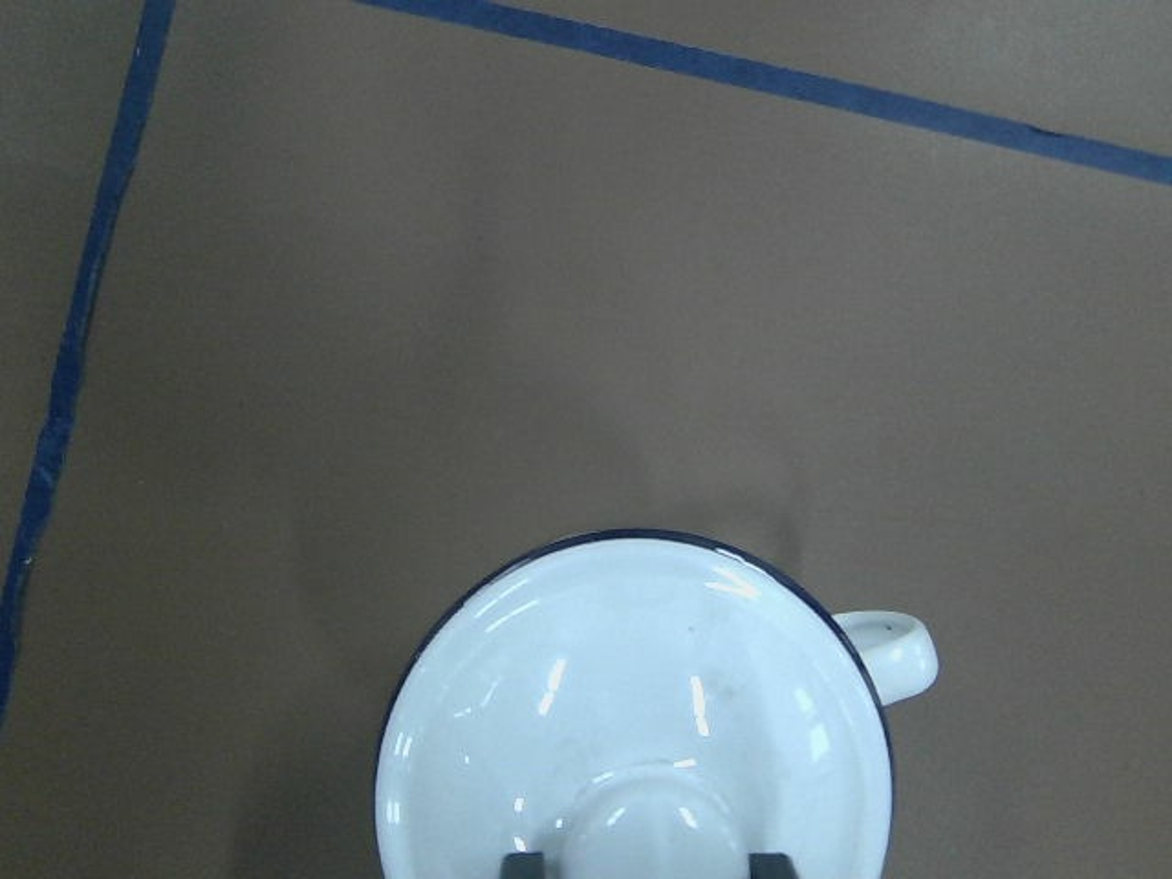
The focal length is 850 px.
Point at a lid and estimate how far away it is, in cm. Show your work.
Pixel: (641, 705)
Opposite edges: (394, 705), (878, 705)
Apparent size = 878 - 394 = 484 px
Actual size ≈ 10.0 cm
Distance from the camera = focal length · actual size / apparent size = 850 · 10.0 / 484 = 17.6 cm
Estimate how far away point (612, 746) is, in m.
0.173
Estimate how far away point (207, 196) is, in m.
0.280
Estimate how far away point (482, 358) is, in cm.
28.1
